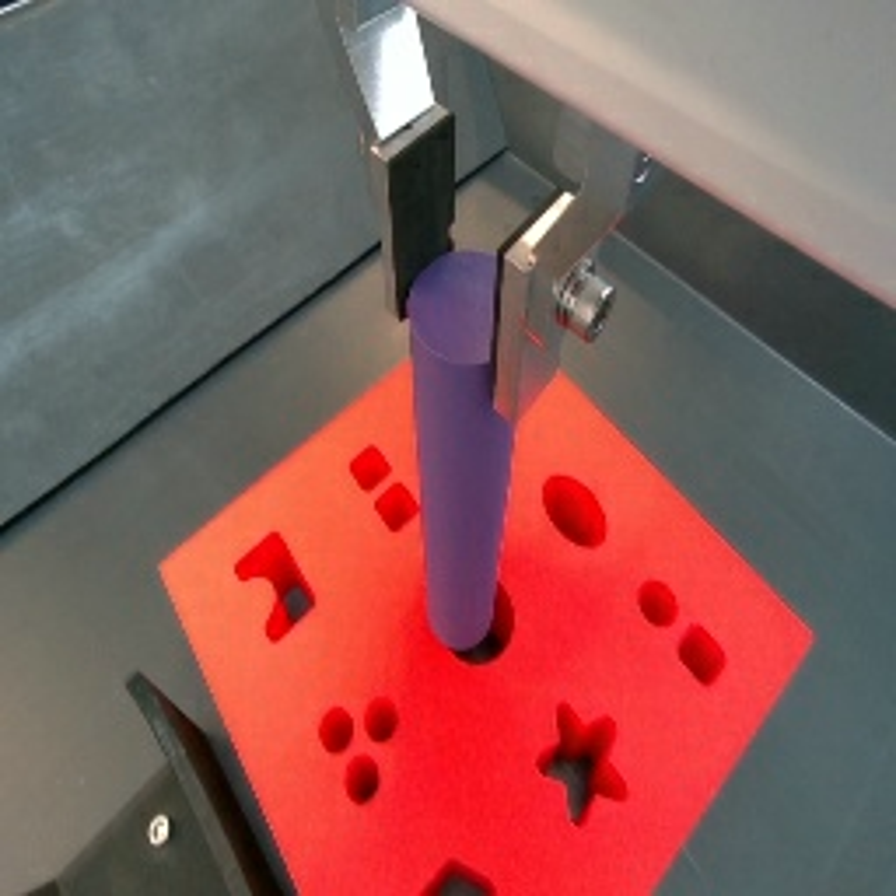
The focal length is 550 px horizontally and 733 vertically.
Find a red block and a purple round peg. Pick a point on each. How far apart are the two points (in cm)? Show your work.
Red block: pixel (635, 659), depth: about 25.2 cm
Purple round peg: pixel (463, 446), depth: about 15.8 cm
Difference in the image plane: about 11.2 cm
Depth difference = 25.2 - 15.8 = 9.4 cm
Total distance = sqrt(difference in the image plane^2 + depth difference^2) = sqrt(11.2^2 + 9.4^2) = 14.6 cm
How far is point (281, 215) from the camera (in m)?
0.425
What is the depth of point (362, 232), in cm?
45.5
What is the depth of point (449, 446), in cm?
16.0
